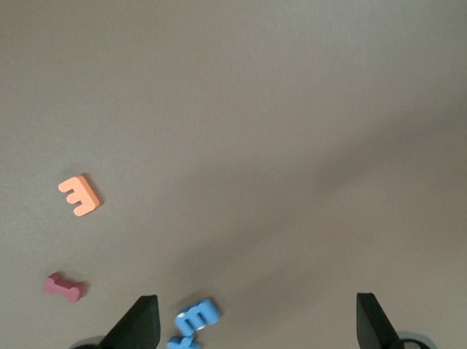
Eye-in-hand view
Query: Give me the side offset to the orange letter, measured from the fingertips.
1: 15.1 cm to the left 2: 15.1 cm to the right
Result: 1
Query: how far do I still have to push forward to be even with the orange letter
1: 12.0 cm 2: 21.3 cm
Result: 1
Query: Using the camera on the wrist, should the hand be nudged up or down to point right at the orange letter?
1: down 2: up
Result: 2
